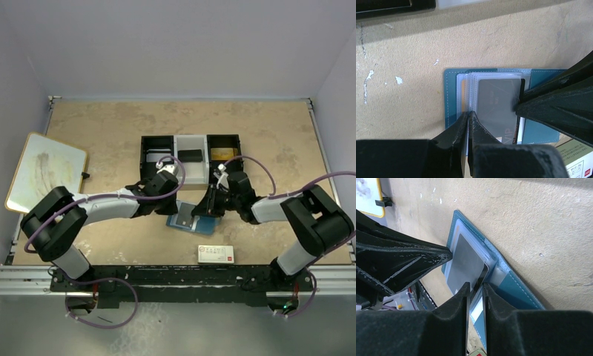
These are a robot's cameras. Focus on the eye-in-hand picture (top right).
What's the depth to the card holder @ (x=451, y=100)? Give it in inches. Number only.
5.8
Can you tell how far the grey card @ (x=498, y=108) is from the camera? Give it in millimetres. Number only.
160
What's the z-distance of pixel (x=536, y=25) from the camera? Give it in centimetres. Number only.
16.2
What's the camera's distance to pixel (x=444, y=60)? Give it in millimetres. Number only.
137
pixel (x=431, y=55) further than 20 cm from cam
no
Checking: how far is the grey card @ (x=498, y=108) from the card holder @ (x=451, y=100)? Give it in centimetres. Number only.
5.2
